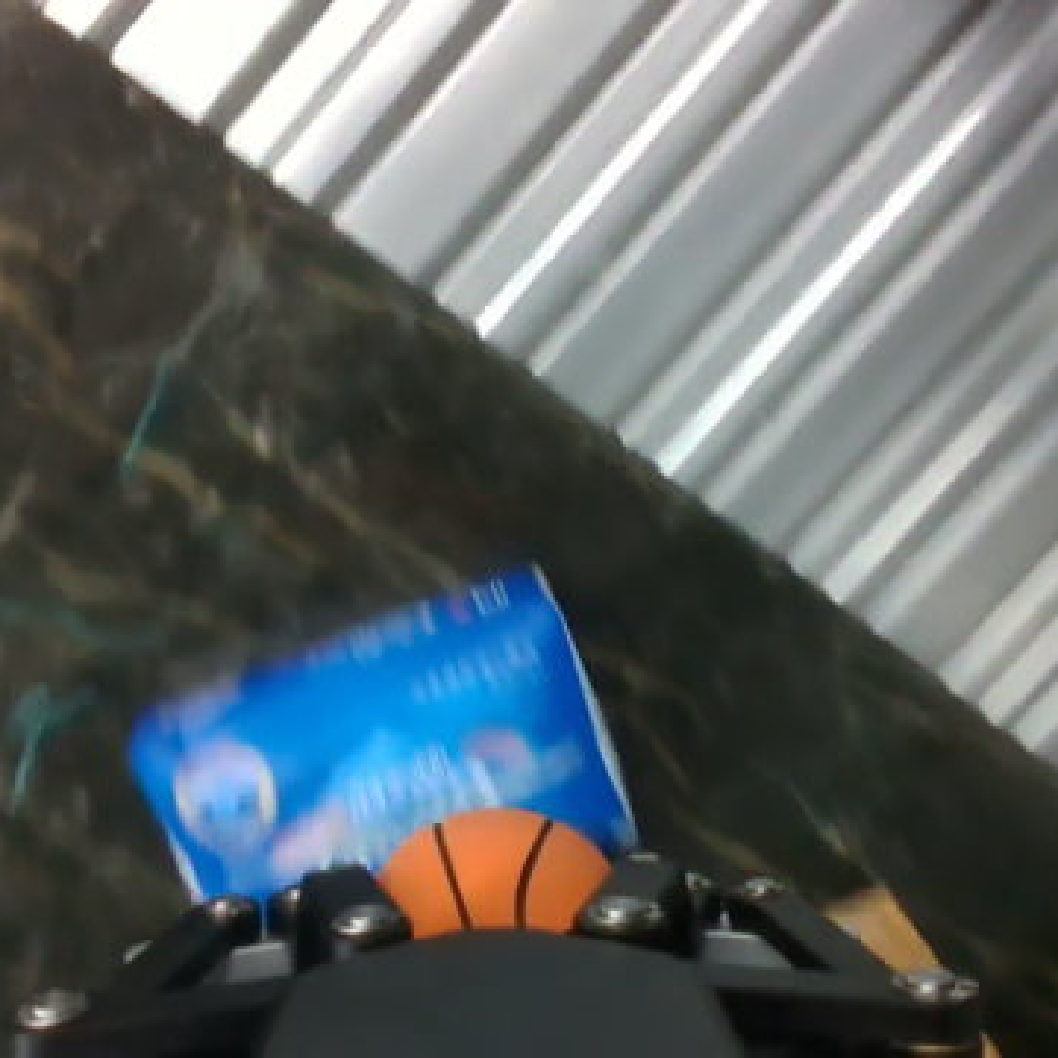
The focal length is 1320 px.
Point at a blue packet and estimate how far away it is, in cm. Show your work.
Position in the image: (427, 721)
Endpoints: (168, 840), (596, 703)
Apparent size = sqrt((596 - 168)^2 + (840 - 703)^2) = 449 px
Actual size: about 13.7 cm
Depth = focal length * actual size / apparent size = 1320 * 13.7 / 449 = 40.3 cm
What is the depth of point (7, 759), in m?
0.43
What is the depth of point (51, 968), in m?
0.45
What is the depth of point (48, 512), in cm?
41.8
